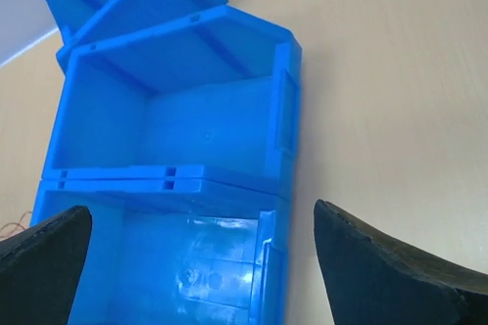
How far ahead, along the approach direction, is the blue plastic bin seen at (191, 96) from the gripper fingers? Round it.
Still 27 centimetres.
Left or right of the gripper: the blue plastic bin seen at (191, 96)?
Left, no doubt.
